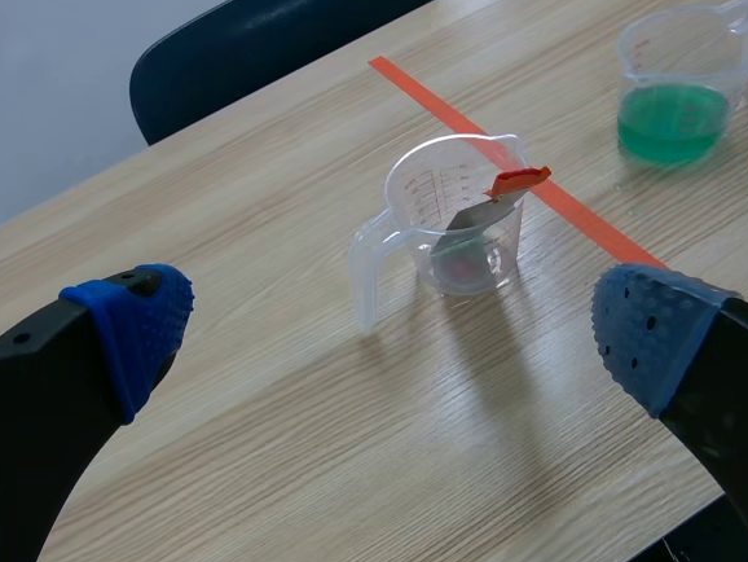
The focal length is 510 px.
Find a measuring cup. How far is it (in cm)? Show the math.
Location: (444, 175)
Edge pixels: (411, 150), (459, 294)
Apparent size = sqrt((459 - 411)^2 + (294 - 150)^2) = 152 px
True size: about 10.9 cm
Depth = focal length * true size / apparent size = 510 * 10.9 / 152 = 36.6 cm
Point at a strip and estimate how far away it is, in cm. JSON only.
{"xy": [611, 240], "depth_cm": 37.0}
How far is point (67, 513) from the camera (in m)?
0.349
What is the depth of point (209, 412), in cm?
37.1
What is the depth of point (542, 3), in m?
0.593
